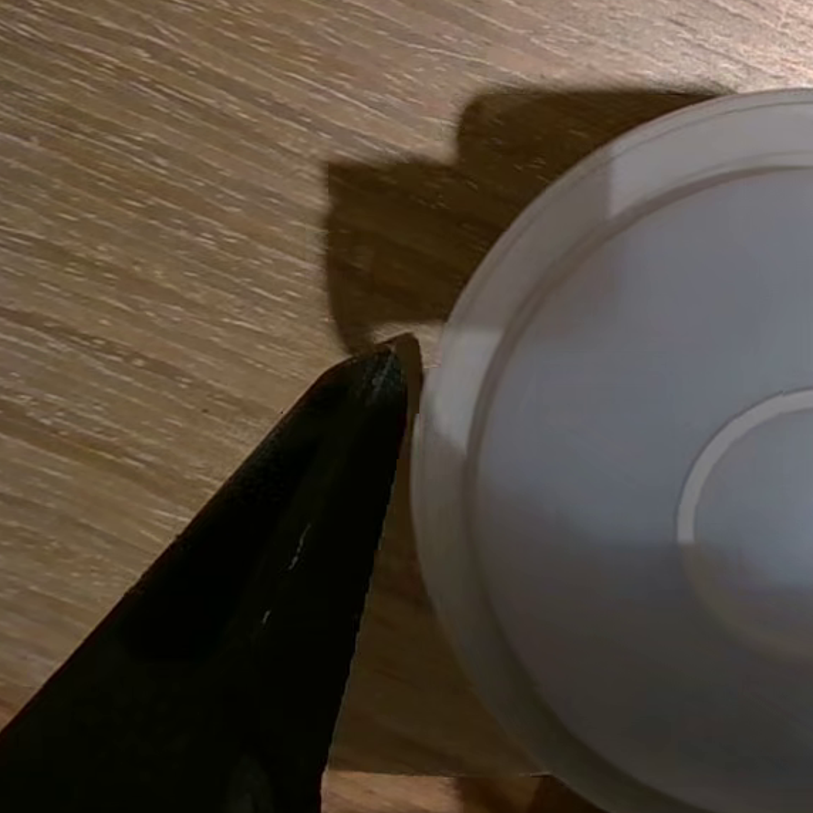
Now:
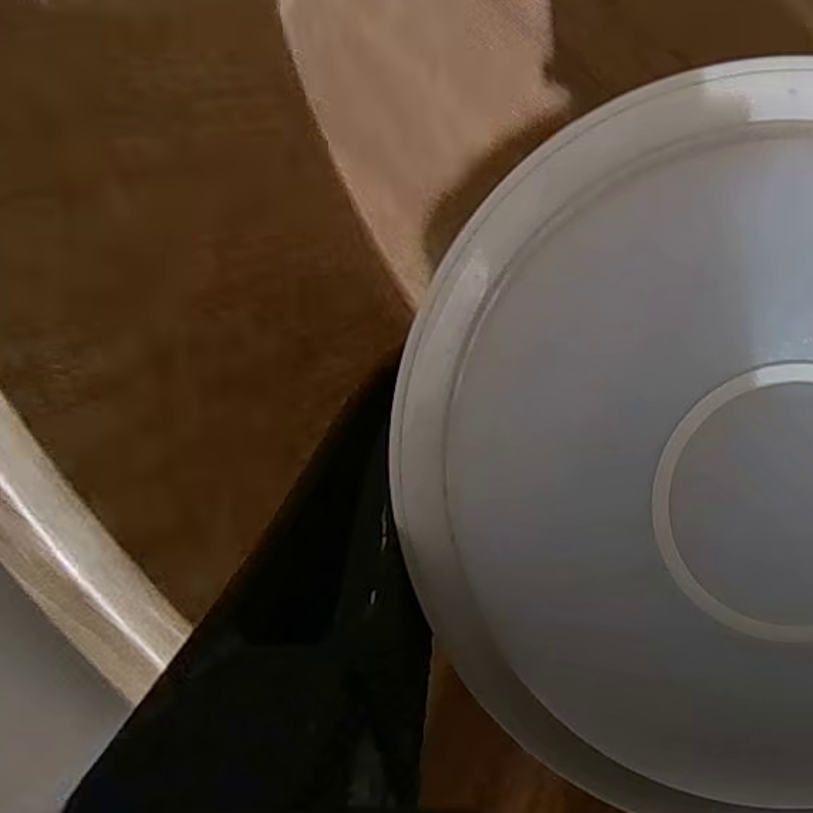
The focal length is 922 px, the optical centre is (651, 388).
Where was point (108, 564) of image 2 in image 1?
out of view
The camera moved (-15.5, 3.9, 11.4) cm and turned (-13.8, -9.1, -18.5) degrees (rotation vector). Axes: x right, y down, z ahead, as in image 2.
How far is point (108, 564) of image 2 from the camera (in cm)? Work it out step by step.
Match in image 1: out of view, so can't triangulate
Depth ≈ 14.2 cm
